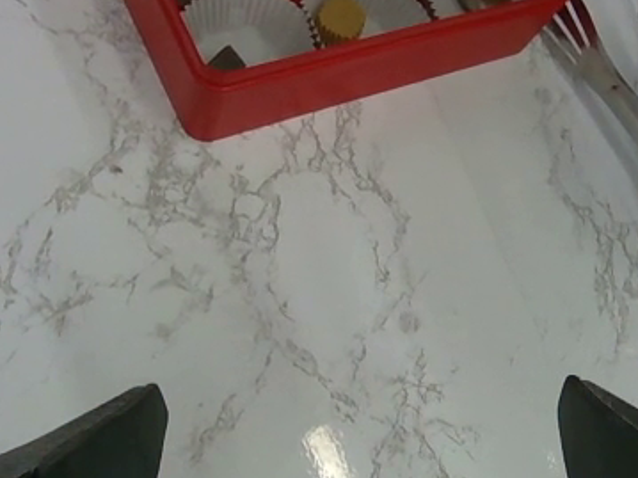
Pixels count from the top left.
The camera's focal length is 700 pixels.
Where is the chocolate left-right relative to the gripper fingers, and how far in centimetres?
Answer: Left 1.2 cm
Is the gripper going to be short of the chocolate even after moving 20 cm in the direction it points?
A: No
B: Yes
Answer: B
